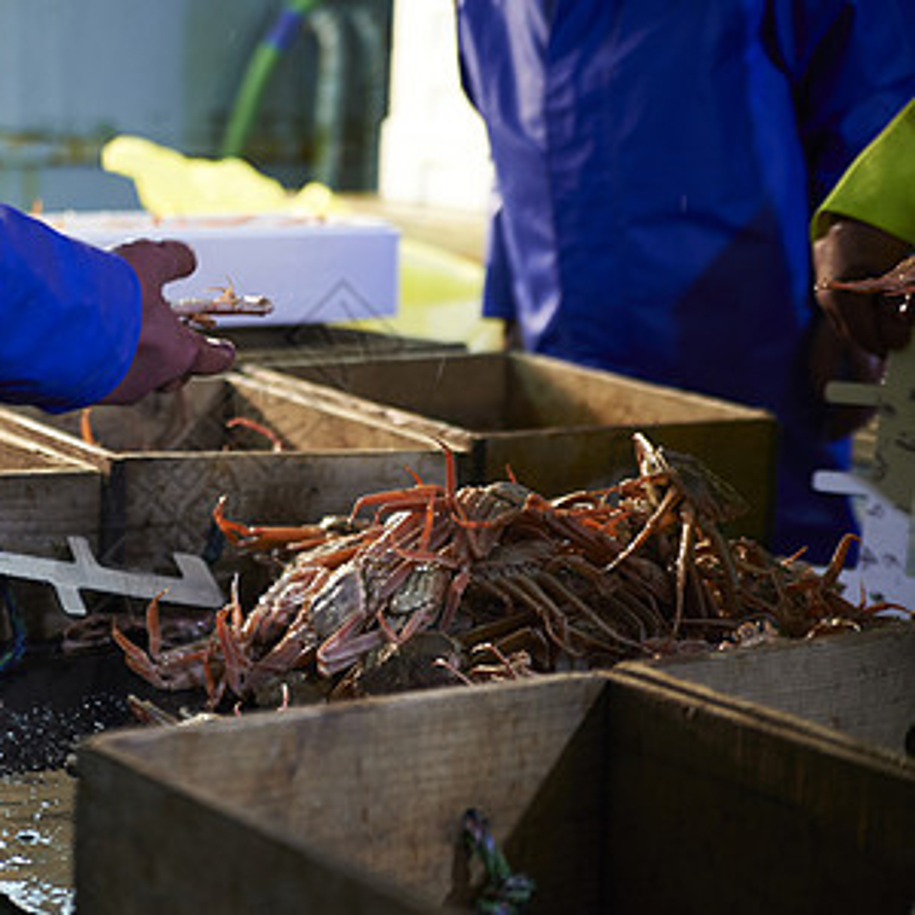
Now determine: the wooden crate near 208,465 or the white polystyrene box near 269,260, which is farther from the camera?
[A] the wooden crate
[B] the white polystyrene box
B
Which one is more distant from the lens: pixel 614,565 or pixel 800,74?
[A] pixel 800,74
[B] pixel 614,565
A
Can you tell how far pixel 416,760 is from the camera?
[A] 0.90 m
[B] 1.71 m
B
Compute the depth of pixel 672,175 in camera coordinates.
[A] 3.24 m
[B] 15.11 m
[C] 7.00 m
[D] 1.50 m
A
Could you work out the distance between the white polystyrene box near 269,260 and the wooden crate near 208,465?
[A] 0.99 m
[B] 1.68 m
A
